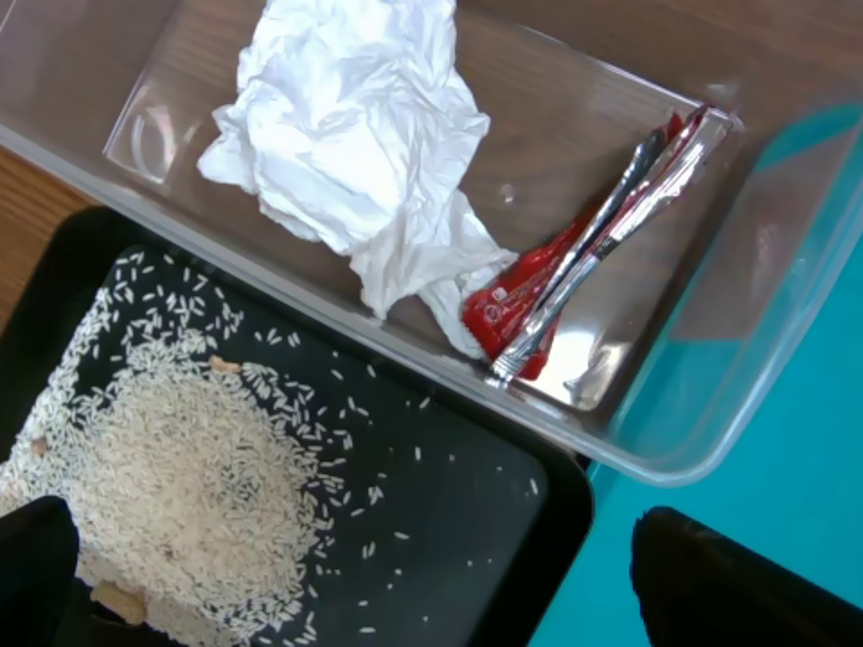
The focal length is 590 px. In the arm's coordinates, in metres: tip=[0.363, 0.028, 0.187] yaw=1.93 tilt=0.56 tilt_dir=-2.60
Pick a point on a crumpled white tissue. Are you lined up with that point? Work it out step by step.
Crumpled white tissue: at (347, 133)
Going straight down, the gripper lands at: (400, 433)
Offset right in the picture ≈ -0.023 m
Offset up in the picture ≈ 0.138 m
Picture right, in the arm's axes = (cos(yaw), sin(yaw)) = (cos(1.93), sin(1.93)) = (-0.352, 0.936)
Picture up, in the arm's axes = (-sin(yaw), cos(yaw)) = (-0.936, -0.352)
Move = offset right × picture right + offset up × picture up = -0.023 × (-0.352, 0.936) + 0.138 × (-0.936, -0.352) = (-0.121, -0.070) m
New position = tip + move = (0.363, 0.028) + (-0.121, -0.070) = (0.242, -0.042) m
Length of the move = √((-0.121)² + (-0.070)²) = 0.140 m
Lined up (within 0.02 m)? 0.140 ≥ 0.02, so no
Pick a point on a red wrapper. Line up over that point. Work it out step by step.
Red wrapper: at (513, 302)
Going straight down, the gripper lands at: (400, 433)
Offset right in the picture ≈ 0.052 m
Offset up in the picture ≈ 0.061 m
Picture right, in the arm's axes = (cos(yaw), sin(yaw)) = (cos(1.93), sin(1.93)) = (-0.352, 0.936)
Picture up, in the arm's axes = (-sin(yaw), cos(yaw)) = (-0.936, -0.352)
Move = offset right × picture right + offset up × picture up = 0.052 × (-0.352, 0.936) + 0.061 × (-0.936, -0.352) = (-0.075, 0.027) m
New position = tip + move = (0.363, 0.028) + (-0.075, 0.027) = (0.288, 0.055) m
Length of the move = √((-0.075)² + 0.027²) = 0.080 m
Lined up to begin with (within 0.02 m)? 0.080 ≥ 0.02, so no
